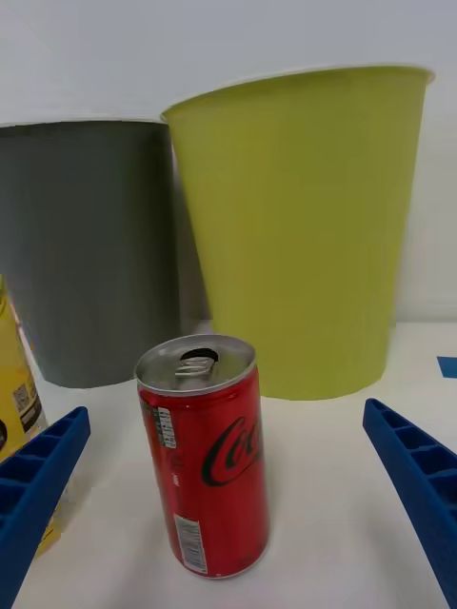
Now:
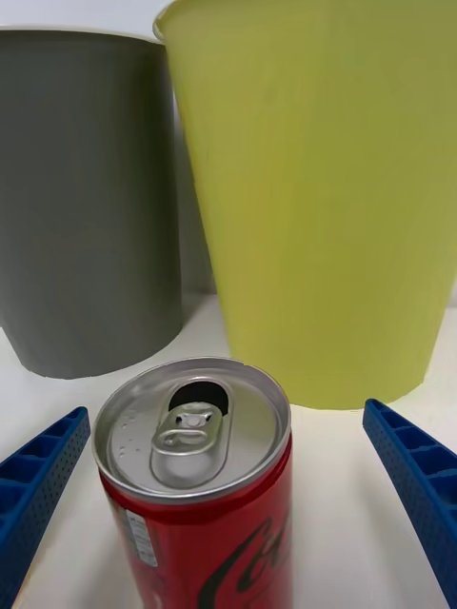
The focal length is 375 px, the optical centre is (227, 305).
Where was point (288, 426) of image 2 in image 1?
[254, 361]
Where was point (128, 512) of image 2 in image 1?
[159, 409]
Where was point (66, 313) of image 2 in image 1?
[88, 329]
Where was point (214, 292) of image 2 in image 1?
[208, 317]
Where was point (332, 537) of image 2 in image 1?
[301, 483]
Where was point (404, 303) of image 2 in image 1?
[352, 309]
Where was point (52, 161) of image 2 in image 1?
[85, 209]
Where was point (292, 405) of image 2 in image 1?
[273, 399]
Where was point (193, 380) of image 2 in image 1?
[195, 346]
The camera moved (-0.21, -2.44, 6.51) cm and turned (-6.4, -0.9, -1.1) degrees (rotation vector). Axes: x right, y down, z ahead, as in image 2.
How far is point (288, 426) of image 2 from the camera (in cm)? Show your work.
Match in image 1: (254, 361)
Lens distortion: small
Without the rotation = (254, 361) rotated by (6.4, 0.9, 1.1) degrees = (259, 319)
Shift in y = 319 - 426 = -107 px
Pixels from centre = 319 - 305 = 14 px
Depth = (focal length * move down - pixels from centre * move ahead) / shift = (375 * (-2.44) - 14 * 6.51) / (-107) = (-915 - 91.14) / (-107) = -1006.14 / (-107) = 9.4 cm
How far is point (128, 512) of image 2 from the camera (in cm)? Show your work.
Match in image 1: (159, 409)
Lens distortion: small
Without the rotation = (159, 409) rotated by (6.4, 0.9, 1.1) degrees = (165, 364)
Shift in y = 364 - 512 = -148 px
Pixels from centre = 364 - 305 = 59 px
Depth = (focal length * move down - pixels from centre * move ahead) / shift = (375 * (-2.44) - 59 * 6.51) / (-148) = (-915 - 384.09) / (-148) = -1299.09 / (-148) = 8.8 cm
